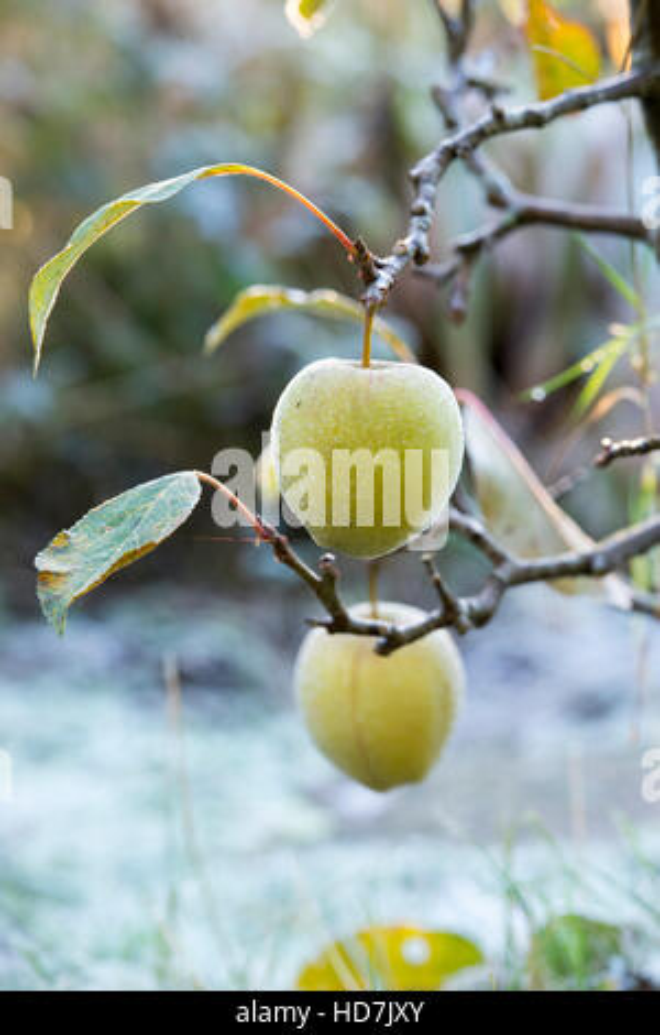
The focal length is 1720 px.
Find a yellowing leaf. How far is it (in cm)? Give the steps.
Position in the image: (117, 214)
Edge pixels: (31, 282), (269, 172)
Size in the image = √((269 − 31)² + (282 − 172)²) = 262 px
Physical size ≈ 8.2 cm
Depth = focal length × physical size / size in the image = 1720 × 8.2 / 262 = 53.8 cm
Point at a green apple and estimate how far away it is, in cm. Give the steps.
Position in the image: (366, 452)
Edge pixels: (359, 556), (375, 362)
Size in the image = √((375 − 359)² + (556 − 362)²) = 195 px
Physical size ≈ 6.5 cm
Depth = focal length × physical size / size in the image = 1720 × 6.5 / 195 = 57.3 cm
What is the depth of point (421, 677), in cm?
75.0
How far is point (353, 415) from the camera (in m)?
0.571
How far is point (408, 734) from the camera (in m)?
0.748
